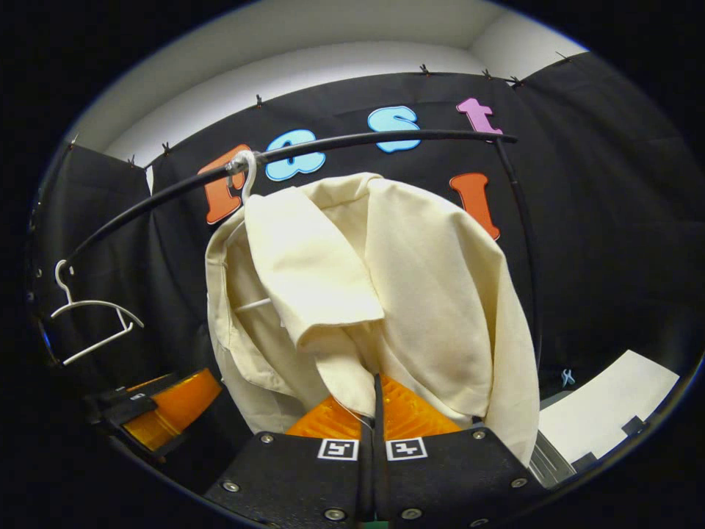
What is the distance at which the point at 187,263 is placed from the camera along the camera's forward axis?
0.82m

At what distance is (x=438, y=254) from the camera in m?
0.15

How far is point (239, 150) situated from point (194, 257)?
53.4 cm

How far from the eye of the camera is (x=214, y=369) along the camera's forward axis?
2.714ft

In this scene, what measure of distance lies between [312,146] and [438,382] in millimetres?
309

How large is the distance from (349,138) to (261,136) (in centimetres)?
77.5

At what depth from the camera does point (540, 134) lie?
0.69 meters

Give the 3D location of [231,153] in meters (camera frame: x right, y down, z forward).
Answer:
(-0.524, -0.538, 0.803)

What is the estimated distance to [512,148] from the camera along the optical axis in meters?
0.71

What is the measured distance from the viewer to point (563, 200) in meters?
0.70

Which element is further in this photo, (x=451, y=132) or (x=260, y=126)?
(x=260, y=126)

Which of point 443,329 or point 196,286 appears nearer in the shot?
point 443,329

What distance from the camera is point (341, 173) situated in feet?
2.48

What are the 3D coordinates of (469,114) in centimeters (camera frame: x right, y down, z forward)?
(47.4, -72.7, 70.4)

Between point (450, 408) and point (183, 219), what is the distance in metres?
1.12

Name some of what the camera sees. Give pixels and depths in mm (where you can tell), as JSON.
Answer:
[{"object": "empty hanger", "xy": [90, 322]}, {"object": "rail", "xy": [375, 137], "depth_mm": 264}, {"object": "shirt", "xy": [410, 278], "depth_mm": 159}]

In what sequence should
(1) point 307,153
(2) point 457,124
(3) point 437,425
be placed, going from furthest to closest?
1. (2) point 457,124
2. (1) point 307,153
3. (3) point 437,425

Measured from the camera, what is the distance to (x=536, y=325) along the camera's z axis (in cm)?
33.9
